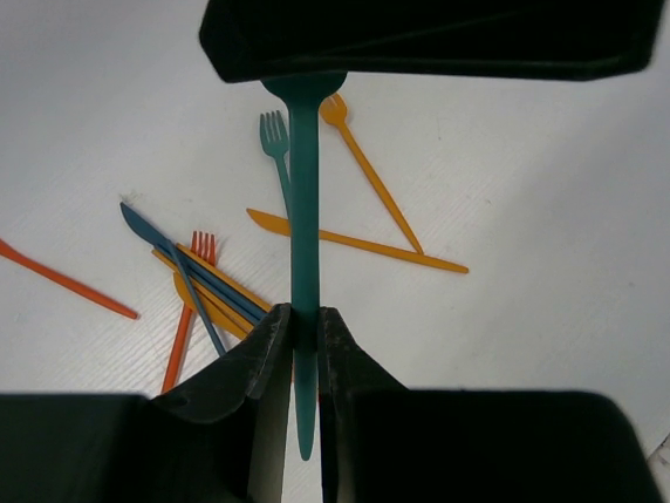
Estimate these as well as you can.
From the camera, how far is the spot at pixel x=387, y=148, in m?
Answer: 0.398 m
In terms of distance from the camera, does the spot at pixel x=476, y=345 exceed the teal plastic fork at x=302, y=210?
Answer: Yes
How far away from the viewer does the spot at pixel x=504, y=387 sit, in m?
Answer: 0.356 m
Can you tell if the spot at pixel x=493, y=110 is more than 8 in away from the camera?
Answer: Yes
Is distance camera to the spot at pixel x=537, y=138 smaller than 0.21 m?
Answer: No
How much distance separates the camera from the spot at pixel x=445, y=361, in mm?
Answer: 360 mm
